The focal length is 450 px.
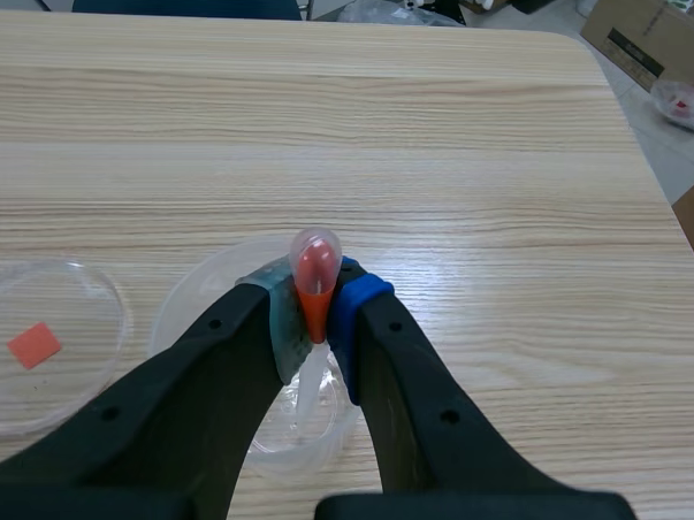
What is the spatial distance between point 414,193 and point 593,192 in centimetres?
12.9

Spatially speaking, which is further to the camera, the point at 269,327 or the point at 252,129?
the point at 252,129

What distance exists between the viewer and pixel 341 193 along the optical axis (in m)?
0.300

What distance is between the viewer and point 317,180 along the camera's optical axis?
0.304m

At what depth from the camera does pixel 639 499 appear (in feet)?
0.693

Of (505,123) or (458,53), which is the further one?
(458,53)

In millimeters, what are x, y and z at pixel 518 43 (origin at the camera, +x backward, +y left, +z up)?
(-398, -154, 196)

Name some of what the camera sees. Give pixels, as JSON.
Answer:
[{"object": "clear-stemmed dropper", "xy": [314, 259]}, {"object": "clear plastic beaker", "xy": [193, 288]}]

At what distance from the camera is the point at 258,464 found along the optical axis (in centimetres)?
21.2

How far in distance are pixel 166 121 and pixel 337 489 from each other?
268 millimetres

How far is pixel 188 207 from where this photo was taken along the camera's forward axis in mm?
288

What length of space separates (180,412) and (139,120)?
0.307 meters

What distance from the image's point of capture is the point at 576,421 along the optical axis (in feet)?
0.752

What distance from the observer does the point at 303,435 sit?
0.720 ft

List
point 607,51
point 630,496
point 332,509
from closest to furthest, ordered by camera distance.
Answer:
point 332,509 < point 630,496 < point 607,51

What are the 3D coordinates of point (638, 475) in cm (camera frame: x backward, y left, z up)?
(-21.7, -14.6, -10.8)

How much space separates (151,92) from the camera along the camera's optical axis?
33.9cm

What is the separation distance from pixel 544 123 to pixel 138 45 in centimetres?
33.1
